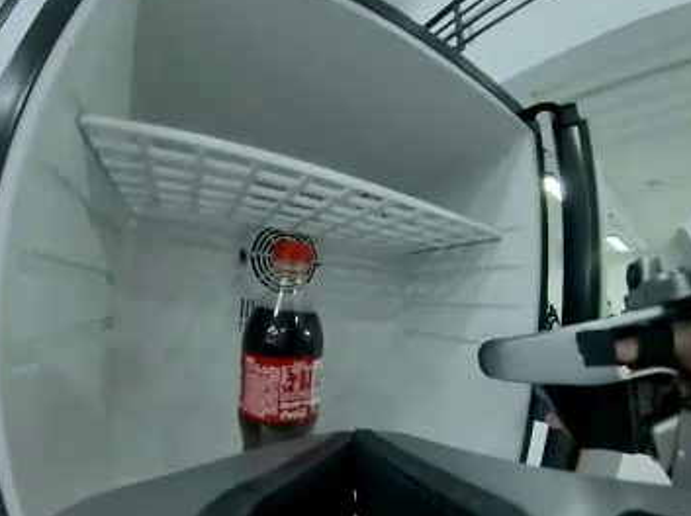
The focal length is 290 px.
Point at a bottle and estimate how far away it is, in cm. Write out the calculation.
Location: (280, 362)
Edge pixels: (243, 343), (322, 346)
Apparent size = √((322 − 243)² + (346 − 343)²) = 79 px
Real size ≈ 5.6 cm
Depth = focal length × real size ÷ apparent size = 290 × 5.6 ÷ 79 = 20.6 cm
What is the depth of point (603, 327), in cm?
12.2
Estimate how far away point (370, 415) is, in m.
0.400
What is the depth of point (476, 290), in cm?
31.6
